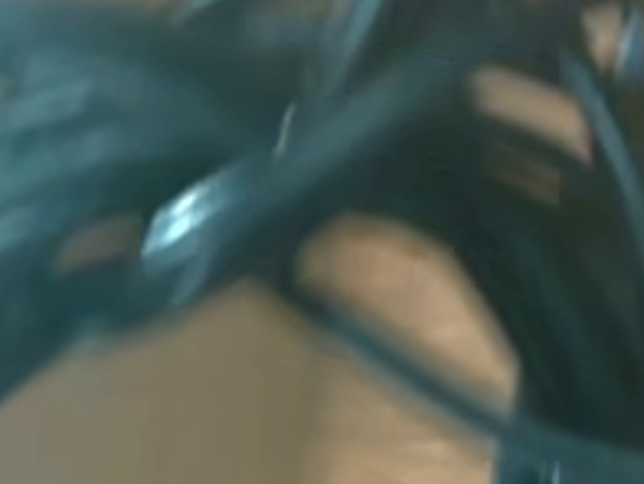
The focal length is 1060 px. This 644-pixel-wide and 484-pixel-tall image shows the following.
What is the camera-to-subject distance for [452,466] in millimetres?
575

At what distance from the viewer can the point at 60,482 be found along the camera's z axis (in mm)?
902

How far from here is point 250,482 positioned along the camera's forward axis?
925mm

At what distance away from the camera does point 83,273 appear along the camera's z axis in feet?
0.307

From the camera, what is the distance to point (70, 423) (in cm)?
90.3

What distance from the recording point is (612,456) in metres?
0.090

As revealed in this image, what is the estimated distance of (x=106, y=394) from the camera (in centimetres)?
90.8

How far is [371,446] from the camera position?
73.0 centimetres
